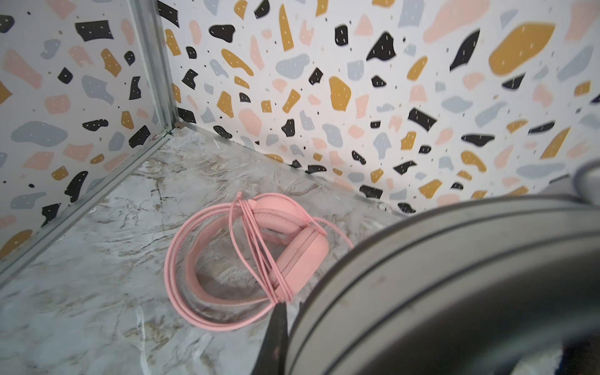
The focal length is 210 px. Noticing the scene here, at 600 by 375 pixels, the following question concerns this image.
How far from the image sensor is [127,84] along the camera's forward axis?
403 mm

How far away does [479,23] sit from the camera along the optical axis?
29.0cm

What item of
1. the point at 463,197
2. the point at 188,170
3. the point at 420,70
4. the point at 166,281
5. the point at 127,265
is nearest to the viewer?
the point at 166,281

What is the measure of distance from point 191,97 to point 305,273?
45.1cm

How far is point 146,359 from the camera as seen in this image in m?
0.255

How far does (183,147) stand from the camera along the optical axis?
0.461m

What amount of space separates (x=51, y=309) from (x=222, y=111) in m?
0.410

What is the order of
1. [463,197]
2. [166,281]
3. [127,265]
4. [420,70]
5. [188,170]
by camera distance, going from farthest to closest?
[463,197], [188,170], [420,70], [127,265], [166,281]

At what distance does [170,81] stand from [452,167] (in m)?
0.630

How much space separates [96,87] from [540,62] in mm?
684

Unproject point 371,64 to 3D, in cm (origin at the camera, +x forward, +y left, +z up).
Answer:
(35.3, -12.6, 20.8)

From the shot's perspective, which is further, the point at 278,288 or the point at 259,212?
the point at 259,212

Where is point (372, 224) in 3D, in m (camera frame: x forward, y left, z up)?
(0.473, -0.173, -0.059)

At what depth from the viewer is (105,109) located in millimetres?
380

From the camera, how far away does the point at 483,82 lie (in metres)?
0.331

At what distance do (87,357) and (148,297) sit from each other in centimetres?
7.6

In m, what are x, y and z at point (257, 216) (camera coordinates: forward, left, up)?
(0.315, 0.058, -0.028)

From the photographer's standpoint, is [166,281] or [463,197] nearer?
[166,281]

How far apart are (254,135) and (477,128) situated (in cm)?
44.9

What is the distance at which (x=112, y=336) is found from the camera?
0.850 ft

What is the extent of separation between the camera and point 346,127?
0.438 metres

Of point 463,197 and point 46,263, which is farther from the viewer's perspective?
point 463,197

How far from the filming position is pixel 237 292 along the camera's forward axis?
1.060 feet
